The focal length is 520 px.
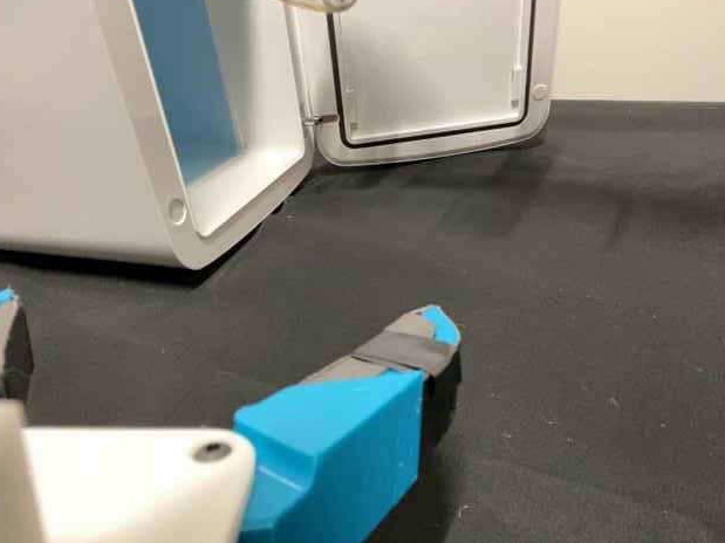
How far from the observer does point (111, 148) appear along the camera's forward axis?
1.070ft

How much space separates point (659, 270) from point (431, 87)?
30.0 cm

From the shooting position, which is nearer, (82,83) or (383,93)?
(82,83)

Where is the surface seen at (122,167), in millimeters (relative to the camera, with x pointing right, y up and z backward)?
(-151, 65, -331)

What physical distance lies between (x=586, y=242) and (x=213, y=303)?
271 mm

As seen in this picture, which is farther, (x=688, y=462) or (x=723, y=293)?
(x=723, y=293)

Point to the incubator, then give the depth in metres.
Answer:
(81, 129), 0.325 metres

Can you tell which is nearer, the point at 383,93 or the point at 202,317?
the point at 202,317

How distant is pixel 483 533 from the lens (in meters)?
0.202

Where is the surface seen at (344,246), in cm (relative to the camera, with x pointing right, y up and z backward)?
(-1.4, 2.0, -41.7)

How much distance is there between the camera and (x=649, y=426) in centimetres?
23.9

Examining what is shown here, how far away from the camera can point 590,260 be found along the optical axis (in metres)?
0.367

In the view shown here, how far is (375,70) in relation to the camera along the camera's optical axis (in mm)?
527

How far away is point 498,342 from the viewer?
29.9 cm

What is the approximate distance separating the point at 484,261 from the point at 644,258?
10.6 cm

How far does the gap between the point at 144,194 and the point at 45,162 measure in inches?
2.88

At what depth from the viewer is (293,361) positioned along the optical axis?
0.299 meters

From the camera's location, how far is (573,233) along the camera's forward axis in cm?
40.3
